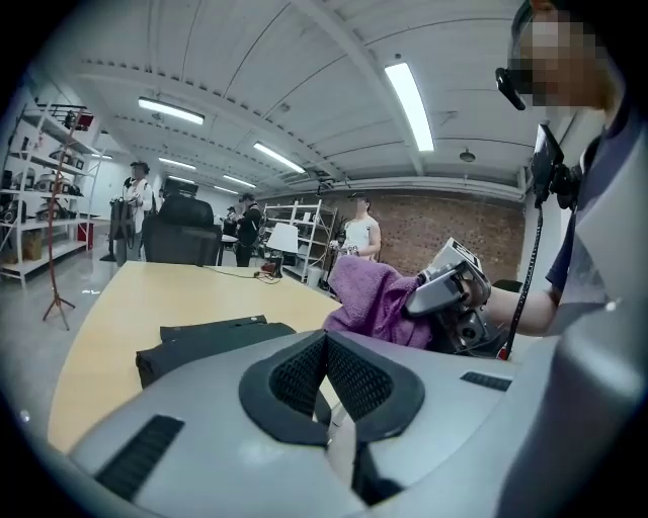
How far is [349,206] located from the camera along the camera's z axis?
12.021 feet

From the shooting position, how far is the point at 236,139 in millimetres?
2661

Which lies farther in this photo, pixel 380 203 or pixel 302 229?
pixel 302 229

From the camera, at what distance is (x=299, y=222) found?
12.842 feet

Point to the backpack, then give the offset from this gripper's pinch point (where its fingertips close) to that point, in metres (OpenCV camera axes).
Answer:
(207,339), offset (-0.274, 0.134, 0.162)

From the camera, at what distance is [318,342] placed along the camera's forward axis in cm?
9.5

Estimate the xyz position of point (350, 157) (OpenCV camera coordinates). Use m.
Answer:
(0.544, -2.071, 2.811)

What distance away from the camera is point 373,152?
244.8 cm

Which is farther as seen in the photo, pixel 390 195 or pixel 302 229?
pixel 302 229

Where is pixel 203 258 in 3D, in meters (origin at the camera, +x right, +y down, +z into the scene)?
(-0.800, 0.009, 0.853)

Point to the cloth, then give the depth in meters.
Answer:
(371, 298), 0.140 meters

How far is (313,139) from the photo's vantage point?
2.47 m

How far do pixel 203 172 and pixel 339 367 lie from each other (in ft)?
21.35

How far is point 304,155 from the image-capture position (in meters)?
2.82

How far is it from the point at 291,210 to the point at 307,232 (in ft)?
3.32

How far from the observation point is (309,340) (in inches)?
3.69

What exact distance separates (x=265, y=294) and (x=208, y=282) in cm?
29.0

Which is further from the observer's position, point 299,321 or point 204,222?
point 204,222

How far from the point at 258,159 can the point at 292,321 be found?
15.115 ft
